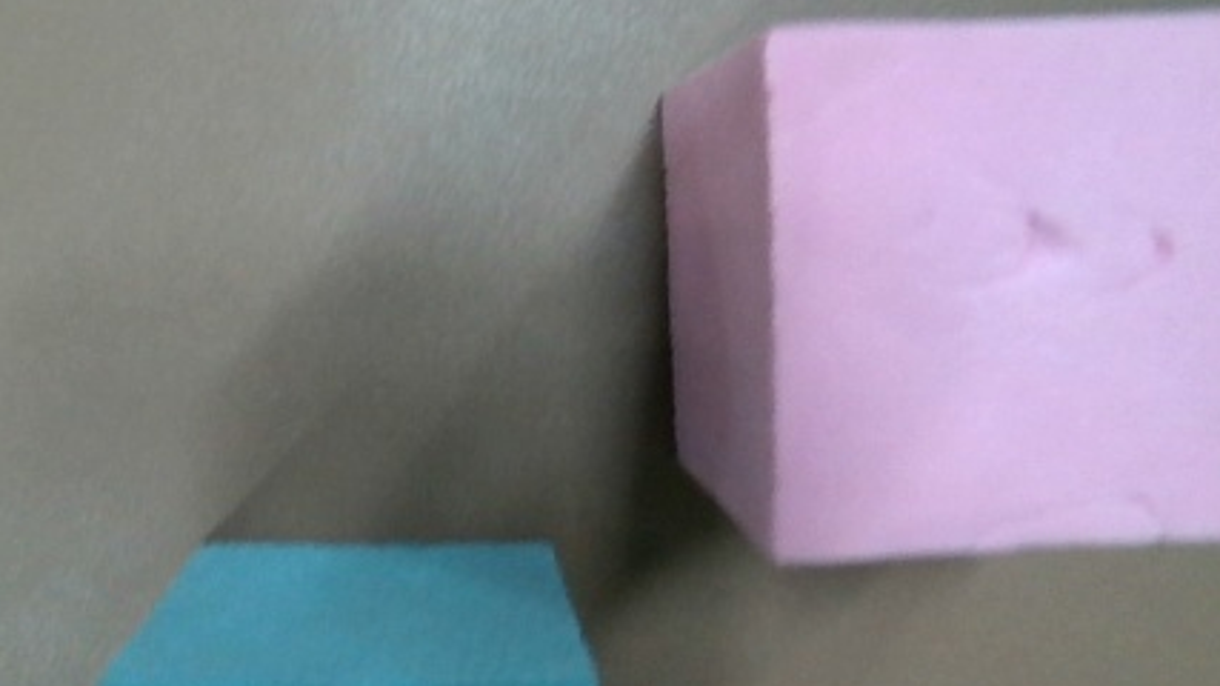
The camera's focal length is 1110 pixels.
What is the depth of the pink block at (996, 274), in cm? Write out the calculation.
True size ≈ 5.8 cm
Opposite edges: (987, 21), (1006, 547)
Size in the image = sqrt((1006 - 987)^2 + (547 - 21)^2) = 526 px
Depth = focal length * true size / size in the image = 1110 * 5.8 / 526 = 12.2 cm
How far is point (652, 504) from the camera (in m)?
0.180
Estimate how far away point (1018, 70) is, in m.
0.118
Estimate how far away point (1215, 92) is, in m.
0.119
